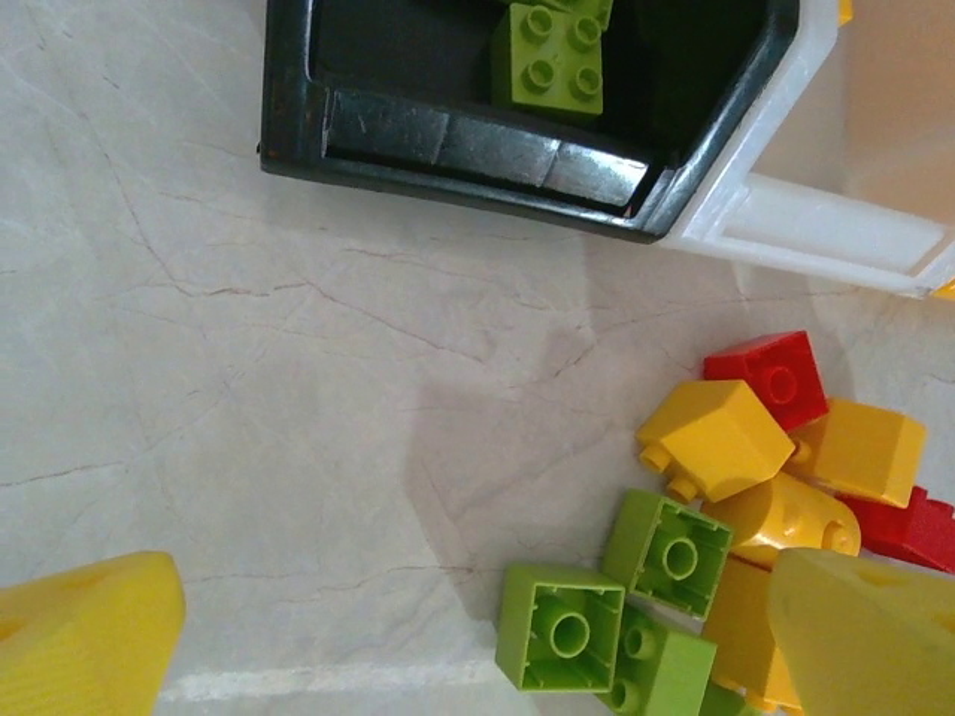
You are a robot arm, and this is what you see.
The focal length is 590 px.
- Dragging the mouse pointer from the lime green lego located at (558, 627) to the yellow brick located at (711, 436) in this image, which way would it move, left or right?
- Right
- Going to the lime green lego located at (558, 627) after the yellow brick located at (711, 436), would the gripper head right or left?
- Left
